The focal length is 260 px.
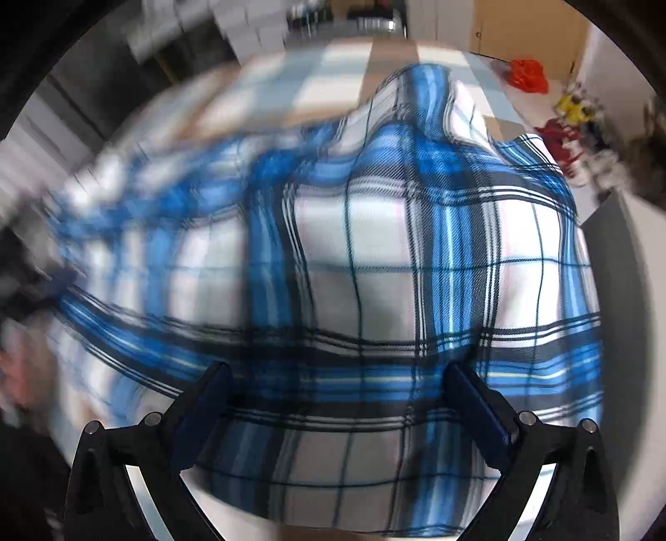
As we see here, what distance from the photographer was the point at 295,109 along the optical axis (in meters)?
0.204

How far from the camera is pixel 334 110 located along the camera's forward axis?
0.194 m

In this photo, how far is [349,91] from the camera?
20.4cm

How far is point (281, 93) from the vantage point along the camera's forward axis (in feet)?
0.731

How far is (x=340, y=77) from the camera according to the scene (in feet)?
0.715

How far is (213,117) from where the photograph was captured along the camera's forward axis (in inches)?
8.96

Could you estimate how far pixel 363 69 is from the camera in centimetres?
22.0

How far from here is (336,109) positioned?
0.195 m
